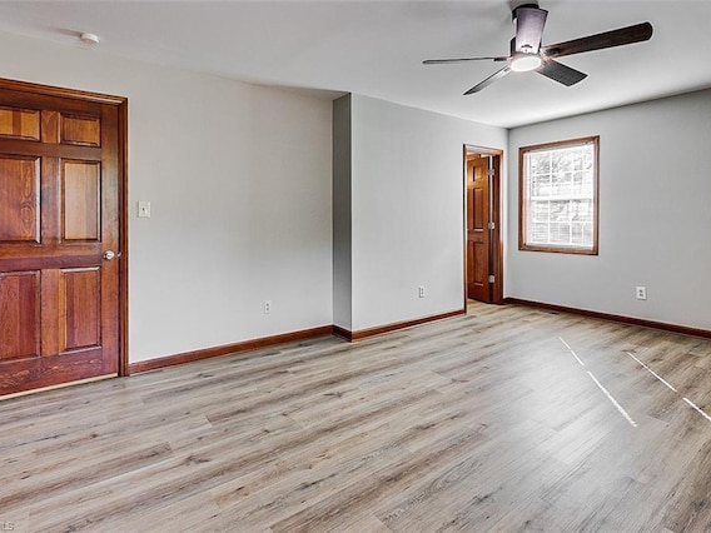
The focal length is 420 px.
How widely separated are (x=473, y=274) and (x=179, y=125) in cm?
459

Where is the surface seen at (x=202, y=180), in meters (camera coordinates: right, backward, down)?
(-1.31, -3.65, -0.73)

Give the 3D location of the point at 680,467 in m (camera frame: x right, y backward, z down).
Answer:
(1.57, -2.03, 0.97)

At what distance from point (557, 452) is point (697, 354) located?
254 cm

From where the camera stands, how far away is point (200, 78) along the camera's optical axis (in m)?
3.59

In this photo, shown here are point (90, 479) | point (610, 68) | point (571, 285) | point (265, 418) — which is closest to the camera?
point (90, 479)

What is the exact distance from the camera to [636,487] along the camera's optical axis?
1890mm

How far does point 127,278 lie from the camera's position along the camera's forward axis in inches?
131

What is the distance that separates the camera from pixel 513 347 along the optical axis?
404cm

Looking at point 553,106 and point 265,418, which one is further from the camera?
point 553,106

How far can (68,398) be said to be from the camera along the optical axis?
2930 mm

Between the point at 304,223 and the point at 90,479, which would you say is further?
the point at 304,223

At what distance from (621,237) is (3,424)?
5.75 meters

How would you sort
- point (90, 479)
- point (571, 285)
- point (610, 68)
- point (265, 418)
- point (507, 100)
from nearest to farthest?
point (90, 479) → point (265, 418) → point (610, 68) → point (507, 100) → point (571, 285)

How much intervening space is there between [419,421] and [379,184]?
2629 millimetres

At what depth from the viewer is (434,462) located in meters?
2.11

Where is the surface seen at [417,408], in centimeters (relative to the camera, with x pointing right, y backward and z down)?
(40, -272, 91)

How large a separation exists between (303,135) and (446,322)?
267 centimetres

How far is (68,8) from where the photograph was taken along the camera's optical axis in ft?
8.21

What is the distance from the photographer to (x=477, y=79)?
3759mm

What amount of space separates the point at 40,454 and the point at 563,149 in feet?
19.2

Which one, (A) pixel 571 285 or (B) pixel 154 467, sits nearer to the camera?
(B) pixel 154 467

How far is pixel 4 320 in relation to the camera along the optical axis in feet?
9.53
